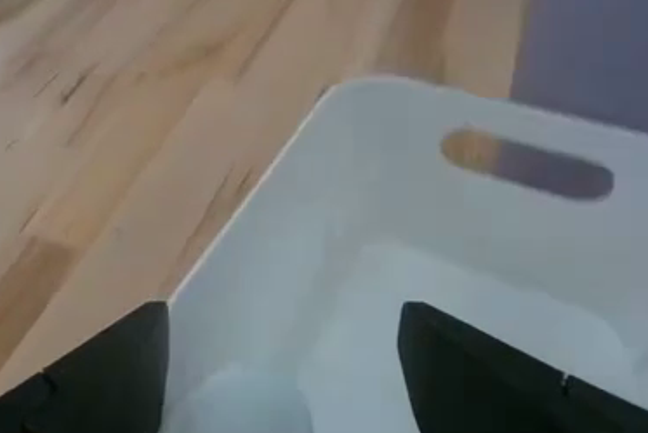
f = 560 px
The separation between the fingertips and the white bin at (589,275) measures 16.2 centimeters.
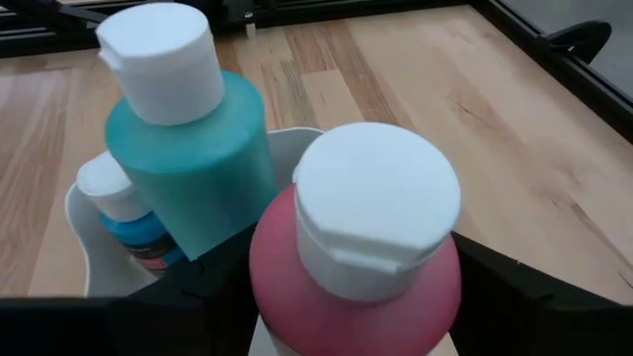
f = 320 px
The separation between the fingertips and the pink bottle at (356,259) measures 5.2 centimeters.
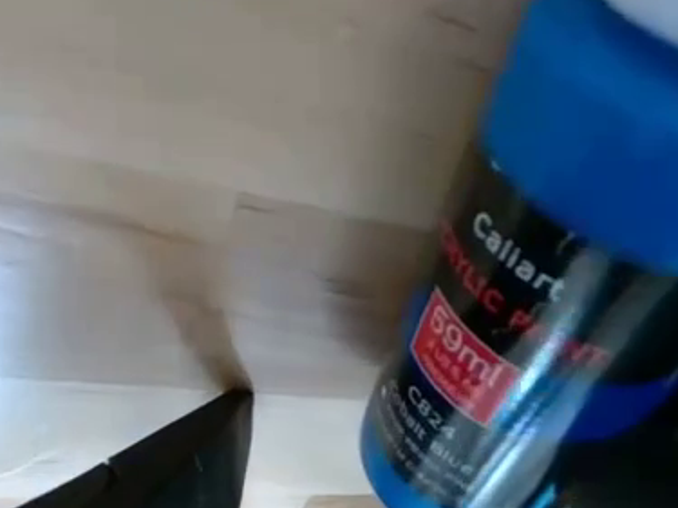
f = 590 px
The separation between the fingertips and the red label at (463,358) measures 3.8 centimeters.
